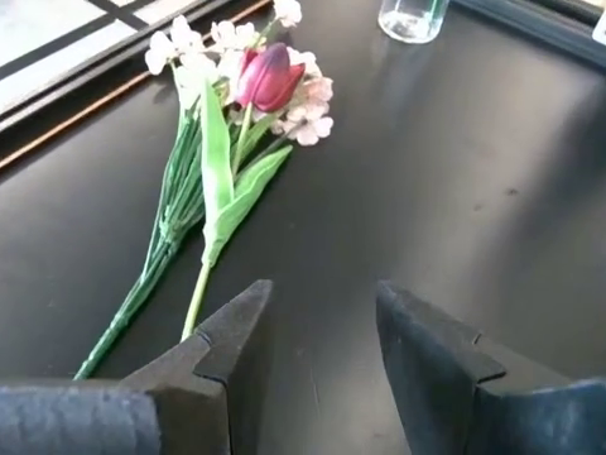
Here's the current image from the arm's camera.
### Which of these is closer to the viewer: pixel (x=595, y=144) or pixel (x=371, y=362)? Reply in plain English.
Pixel (x=371, y=362), I think.

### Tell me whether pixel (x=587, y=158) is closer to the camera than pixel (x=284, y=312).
nope

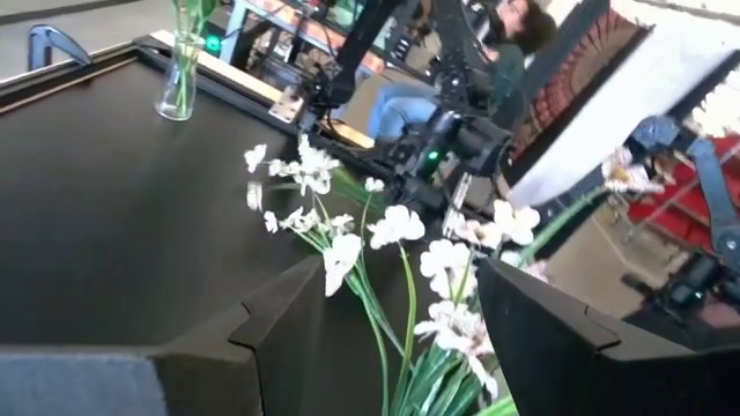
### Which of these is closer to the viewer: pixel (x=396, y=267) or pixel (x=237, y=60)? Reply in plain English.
Pixel (x=396, y=267), I think.

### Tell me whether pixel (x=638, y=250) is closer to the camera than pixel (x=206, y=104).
nope

